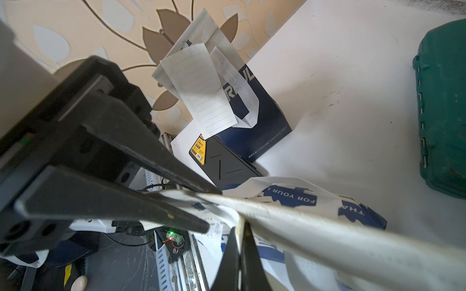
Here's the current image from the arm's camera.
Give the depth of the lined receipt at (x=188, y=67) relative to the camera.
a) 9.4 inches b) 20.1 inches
a
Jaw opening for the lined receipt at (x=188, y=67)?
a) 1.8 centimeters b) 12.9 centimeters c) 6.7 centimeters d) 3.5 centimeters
c
